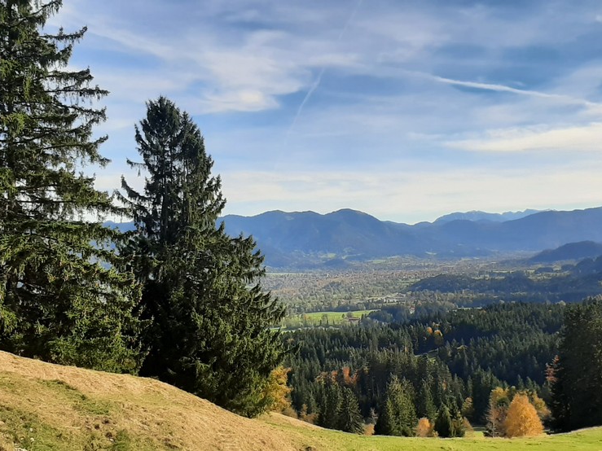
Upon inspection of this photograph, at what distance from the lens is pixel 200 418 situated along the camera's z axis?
18.2 metres

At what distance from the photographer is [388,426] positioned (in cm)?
6446

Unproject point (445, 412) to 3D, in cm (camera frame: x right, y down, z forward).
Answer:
(2074, 2679, 6702)

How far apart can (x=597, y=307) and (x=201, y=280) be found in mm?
47907

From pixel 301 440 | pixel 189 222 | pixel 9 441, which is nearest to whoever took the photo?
pixel 9 441

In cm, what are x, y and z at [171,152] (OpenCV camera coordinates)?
(-790, -451, 3078)

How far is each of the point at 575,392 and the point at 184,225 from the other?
4689 cm

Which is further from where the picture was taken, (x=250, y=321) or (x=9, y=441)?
(x=250, y=321)

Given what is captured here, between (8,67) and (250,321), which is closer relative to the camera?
(8,67)

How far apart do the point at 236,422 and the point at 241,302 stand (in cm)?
1056

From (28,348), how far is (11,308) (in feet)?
6.65

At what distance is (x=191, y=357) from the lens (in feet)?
89.9

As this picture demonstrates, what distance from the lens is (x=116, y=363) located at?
25.6m

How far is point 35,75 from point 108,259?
9211 mm

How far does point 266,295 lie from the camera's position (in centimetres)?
3222

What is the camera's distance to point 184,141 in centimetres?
3053

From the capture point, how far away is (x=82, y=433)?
1405 centimetres

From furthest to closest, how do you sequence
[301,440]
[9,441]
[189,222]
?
[189,222]
[301,440]
[9,441]

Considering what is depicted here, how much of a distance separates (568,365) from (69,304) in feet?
170

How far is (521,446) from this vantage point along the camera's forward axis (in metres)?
29.6

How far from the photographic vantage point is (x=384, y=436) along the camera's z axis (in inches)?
1160

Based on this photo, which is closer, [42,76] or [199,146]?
[42,76]

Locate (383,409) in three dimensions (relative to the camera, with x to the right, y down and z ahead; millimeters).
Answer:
(11957, 26398, 68122)
